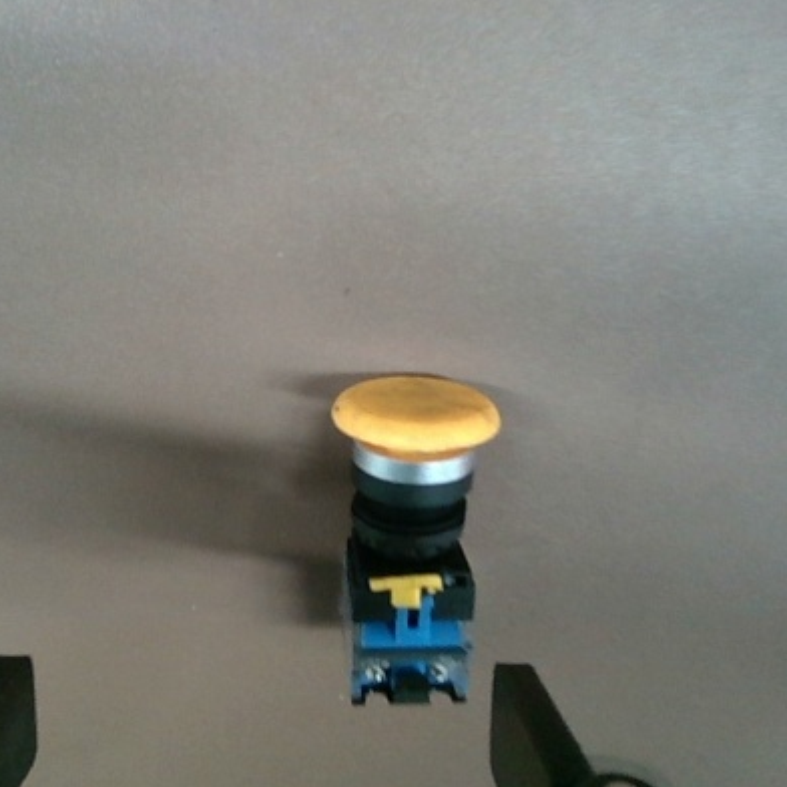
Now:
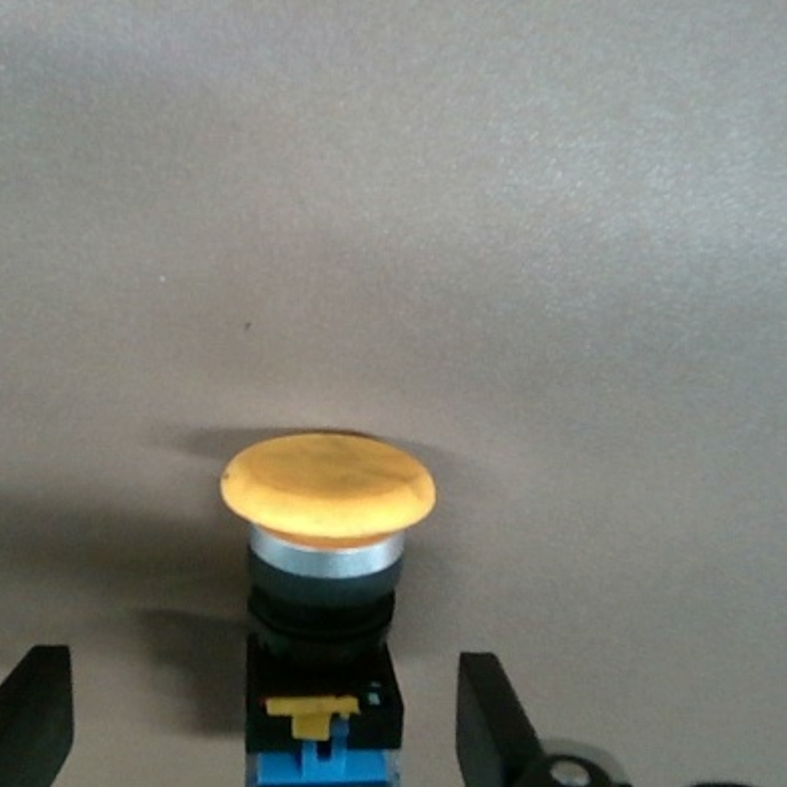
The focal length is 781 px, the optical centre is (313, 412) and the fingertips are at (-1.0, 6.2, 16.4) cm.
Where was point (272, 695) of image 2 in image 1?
[372, 575]
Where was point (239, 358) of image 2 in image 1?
[340, 317]
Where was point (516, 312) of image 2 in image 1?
[563, 276]
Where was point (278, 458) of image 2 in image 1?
[375, 394]
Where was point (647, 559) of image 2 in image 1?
[673, 478]
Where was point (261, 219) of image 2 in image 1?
[355, 204]
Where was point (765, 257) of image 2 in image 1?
[770, 227]
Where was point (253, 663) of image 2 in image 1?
[355, 556]
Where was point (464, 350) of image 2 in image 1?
[521, 307]
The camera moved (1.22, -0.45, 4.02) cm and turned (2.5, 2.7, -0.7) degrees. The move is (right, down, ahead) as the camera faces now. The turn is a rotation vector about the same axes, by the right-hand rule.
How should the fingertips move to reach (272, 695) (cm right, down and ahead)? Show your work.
Same point in image 1: (372, 575)
Lens distortion: small
Corrected for the turn = (372, 575) rotated by (-2.5, -2.7, 0.7) degrees = (333, 611)
Parallax in y = 611 − 695 = -84 px
Pixels from centre = 611 − 412 = 199 px
Depth = (focal length × move down − pixels from centre × move ahead) ÷ parallax = (781 × (-0.45) − 199 × 4.02) ÷ (-84) = (-351.45 − 799.98) ÷ (-84) = -1151.43 ÷ (-84) = 13.7 cm
Right of the camera = (x − centre x) × depth ÷ focal length = (272 − 313) × 13.7 ÷ 781 = -0.7 cm
Down from the camera = (y − centre y) × depth ÷ focal length = (695 − 412) × 13.7 ÷ 781 = 5.0 cm
Offset = (right, down, depth) − fingertips = (-0.7, 5.0, 13.7) − (-1.0, 6.2, 16.4) = (0.3, -1.2, -2.7) cm
If I closed now, would that point be between the fingertips? maybe
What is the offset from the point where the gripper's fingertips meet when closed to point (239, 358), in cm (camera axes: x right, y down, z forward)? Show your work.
Same point in image 1: (340, 317)
Lens distortion: small
Corrected for the turn = (340, 317) rotated by (-2.5, -2.7, 0.7) degrees = (304, 352)
Parallax in x = 304 − 239 = 65 px
Pixels from centre = 304 − 313 = -9 px
Depth = (focal length × move right − pixels from centre × move ahead) ÷ parallax = (781 × 1.22 − (-9) × 4.02) ÷ 65 = (952.82 − (-36.18)) ÷ 65 = 989 ÷ 65 = 15.2 cm
Right of the camera = (x − centre x) × depth ÷ focal length = (239 − 313) × 15.2 ÷ 781 = -1.4 cm
Down from the camera = (y − centre y) × depth ÷ focal length = (358 − 412) × 15.2 ÷ 781 = -1.1 cm
Offset = (right, down, depth) − fingertips = (-1.4, -1.1, 15.2) − (-1.0, 6.2, 16.4) = (-0.4, -7.3, -1.2) cm
If I closed now, would that point be between the fingertips? no
